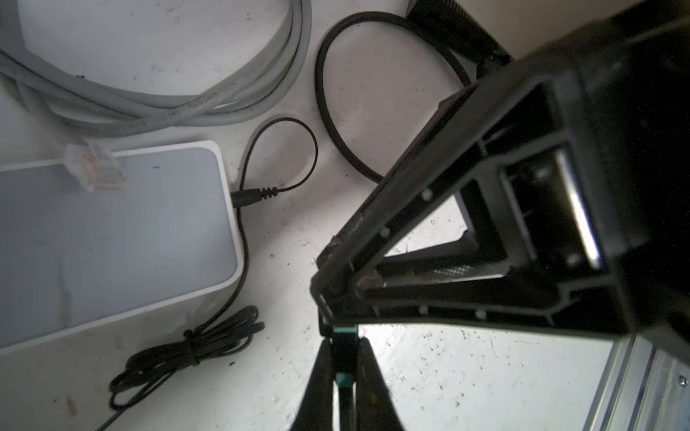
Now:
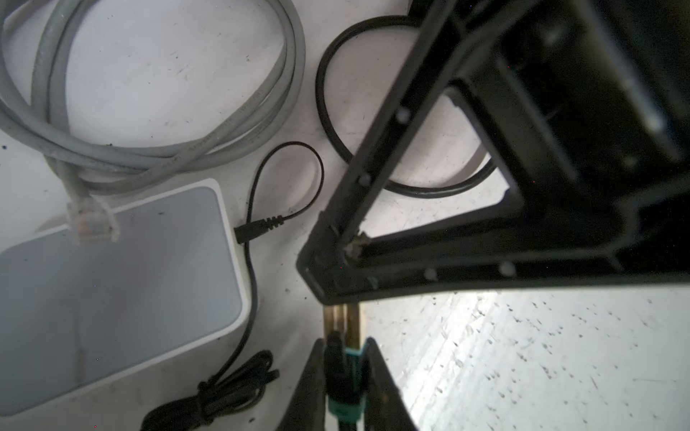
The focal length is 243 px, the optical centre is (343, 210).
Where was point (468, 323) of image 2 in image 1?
hidden
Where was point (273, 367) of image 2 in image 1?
[259, 320]
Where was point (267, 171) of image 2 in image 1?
[262, 141]
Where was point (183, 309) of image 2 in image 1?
[179, 263]
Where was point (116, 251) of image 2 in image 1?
[106, 199]
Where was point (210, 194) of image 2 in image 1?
[210, 157]
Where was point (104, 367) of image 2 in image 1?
[93, 311]
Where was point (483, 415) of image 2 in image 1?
[417, 363]
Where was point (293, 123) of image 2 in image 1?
[290, 98]
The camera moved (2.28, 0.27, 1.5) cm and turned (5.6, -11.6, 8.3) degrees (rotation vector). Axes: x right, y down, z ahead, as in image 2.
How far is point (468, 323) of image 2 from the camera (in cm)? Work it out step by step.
In image 1: hidden, so can't triangulate
Estimated depth ~ 13.5 cm
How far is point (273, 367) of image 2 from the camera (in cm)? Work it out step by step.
In image 1: (259, 320)
Lens distortion: small, but non-square pixels can throw off triangulation
Estimated depth ~ 12.2 cm
